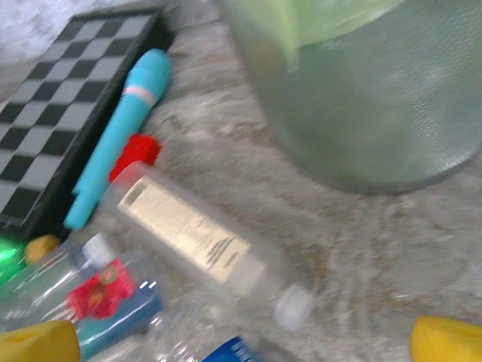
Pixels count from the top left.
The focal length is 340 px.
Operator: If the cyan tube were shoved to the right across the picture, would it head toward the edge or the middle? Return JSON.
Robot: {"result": "the middle"}
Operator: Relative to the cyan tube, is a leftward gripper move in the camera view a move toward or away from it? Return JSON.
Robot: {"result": "toward"}
